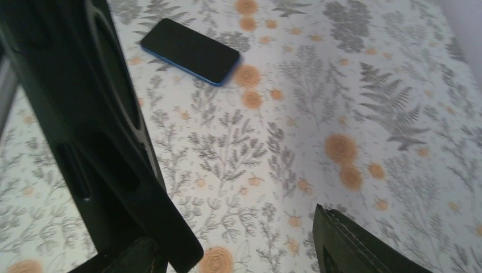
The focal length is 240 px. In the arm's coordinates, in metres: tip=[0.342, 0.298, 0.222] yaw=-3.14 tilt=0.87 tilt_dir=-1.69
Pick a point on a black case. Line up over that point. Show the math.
Black case: pixel (59, 36)
Going straight down, the gripper lands at: (224, 239)
Error right in the image: about -0.052 m
Error up in the image: about 0.038 m
Image right, in the arm's axes = (cos(yaw), sin(yaw)) = (cos(-3.14), sin(-3.14)) = (-1.000, -0.002)
Image up, in the arm's axes = (-sin(yaw), cos(yaw)) = (0.002, -1.000)
Move = error right * image right + error up * image up = -0.052 * (-1.000, -0.002) + 0.038 * (0.002, -1.000) = (0.052, -0.038) m
New position = tip + move = (0.342, 0.298) + (0.052, -0.038) = (0.394, 0.260) m
Length of the move = sqrt(0.052^2 + (-0.038)^2) = 0.064 m
Already lined up (within 0.02 m)? 0.064 >= 0.02, so no
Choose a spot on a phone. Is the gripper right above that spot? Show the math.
Phone: pixel (178, 45)
Going straight down, the gripper lands at: (224, 239)
Error right in the image: about -0.081 m
Error up in the image: about 0.274 m
Image right, in the arm's axes = (cos(yaw), sin(yaw)) = (cos(-3.14), sin(-3.14)) = (-1.000, -0.002)
Image up, in the arm's axes = (-sin(yaw), cos(yaw)) = (0.002, -1.000)
Move = error right * image right + error up * image up = -0.081 * (-1.000, -0.002) + 0.274 * (0.002, -1.000) = (0.082, -0.274) m
New position = tip + move = (0.342, 0.298) + (0.082, -0.274) = (0.424, 0.024) m
Length of the move = sqrt(0.082^2 + (-0.274)^2) = 0.286 m
Lined up (within 0.02 m)? 0.286 >= 0.02, so no
